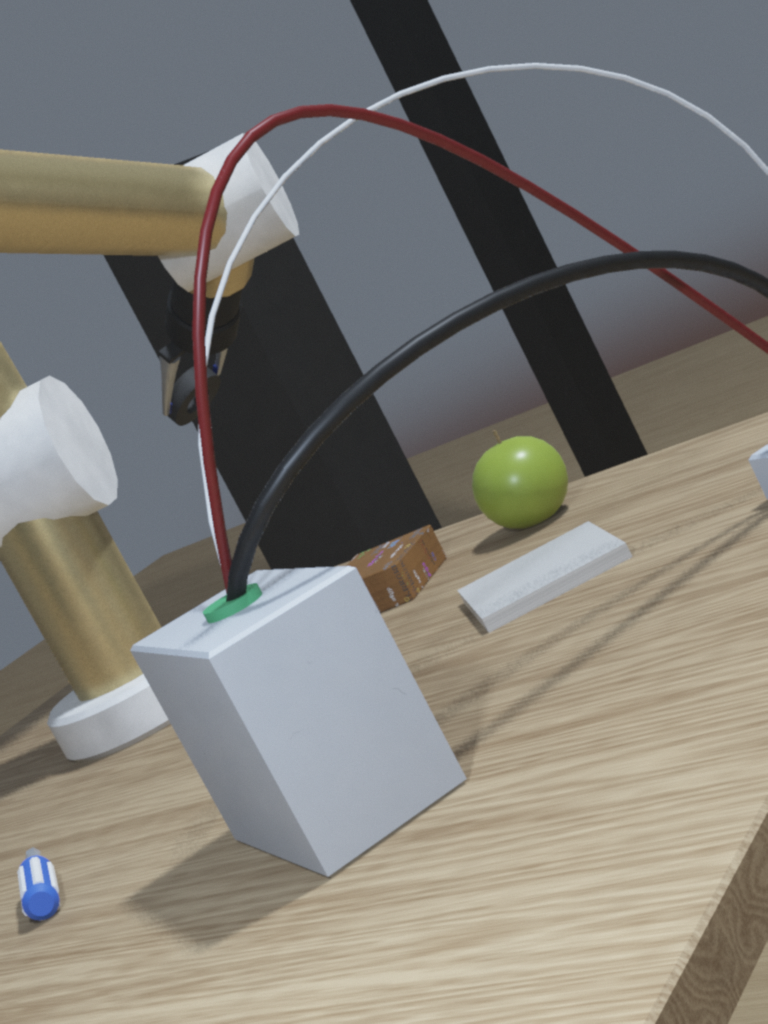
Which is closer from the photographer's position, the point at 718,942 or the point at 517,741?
the point at 718,942

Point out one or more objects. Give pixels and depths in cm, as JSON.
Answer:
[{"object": "tile", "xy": [543, 575], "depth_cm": 95.7}]

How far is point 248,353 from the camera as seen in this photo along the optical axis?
3.728 meters

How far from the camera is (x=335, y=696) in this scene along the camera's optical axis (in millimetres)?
697

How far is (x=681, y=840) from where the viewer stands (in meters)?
0.566

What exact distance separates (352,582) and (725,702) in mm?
165

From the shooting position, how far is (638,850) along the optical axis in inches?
22.64

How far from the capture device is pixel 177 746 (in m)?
1.039

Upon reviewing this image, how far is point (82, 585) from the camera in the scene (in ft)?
3.645

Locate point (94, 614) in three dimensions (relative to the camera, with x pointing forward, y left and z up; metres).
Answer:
(1.114, 0.199, -0.071)

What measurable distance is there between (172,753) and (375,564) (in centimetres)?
20.0

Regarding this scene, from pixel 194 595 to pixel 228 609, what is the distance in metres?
5.155

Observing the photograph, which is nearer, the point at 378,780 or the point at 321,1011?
the point at 321,1011

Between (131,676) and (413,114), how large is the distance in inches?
89.59

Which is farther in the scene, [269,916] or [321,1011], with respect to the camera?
[269,916]

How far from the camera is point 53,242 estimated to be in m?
1.212

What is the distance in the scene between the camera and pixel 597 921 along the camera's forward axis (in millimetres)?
540

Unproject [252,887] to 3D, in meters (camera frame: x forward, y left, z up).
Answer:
(0.730, 0.059, -0.169)
